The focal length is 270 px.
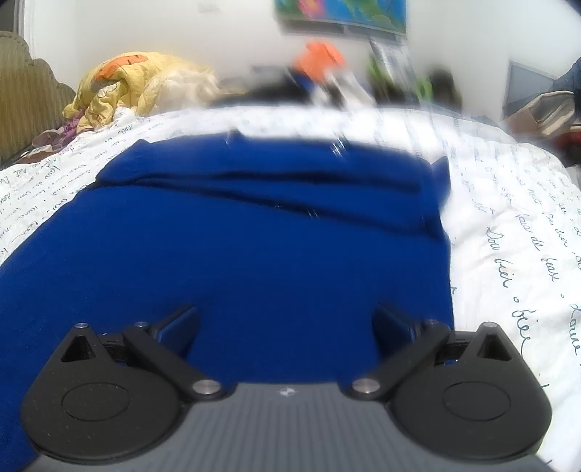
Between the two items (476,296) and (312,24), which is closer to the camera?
(476,296)

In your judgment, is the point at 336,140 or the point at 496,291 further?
the point at 336,140

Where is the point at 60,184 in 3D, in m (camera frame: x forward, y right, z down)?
(0.350, -0.406, -0.108)

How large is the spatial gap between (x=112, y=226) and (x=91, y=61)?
2397 millimetres

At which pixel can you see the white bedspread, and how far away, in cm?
(516, 232), 21.0 cm

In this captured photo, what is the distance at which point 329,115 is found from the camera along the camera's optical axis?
56.4 centimetres

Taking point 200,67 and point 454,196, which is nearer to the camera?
point 454,196

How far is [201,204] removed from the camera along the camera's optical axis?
9.85 inches

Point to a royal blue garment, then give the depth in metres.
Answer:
[254,247], 0.199 metres

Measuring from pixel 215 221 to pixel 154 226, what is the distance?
5.9cm

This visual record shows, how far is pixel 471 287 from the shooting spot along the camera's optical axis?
16.2 cm

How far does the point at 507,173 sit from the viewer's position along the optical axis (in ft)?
1.10

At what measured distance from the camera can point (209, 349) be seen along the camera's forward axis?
0.13 metres

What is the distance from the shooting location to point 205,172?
296 millimetres

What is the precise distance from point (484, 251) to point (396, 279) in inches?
4.09

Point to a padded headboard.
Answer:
(22, 94)

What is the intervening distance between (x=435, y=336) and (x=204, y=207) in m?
0.22

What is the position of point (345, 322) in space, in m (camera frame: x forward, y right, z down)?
(0.146, 0.032, 0.043)

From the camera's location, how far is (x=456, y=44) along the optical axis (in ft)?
5.58

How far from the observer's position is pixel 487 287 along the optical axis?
0.16 metres
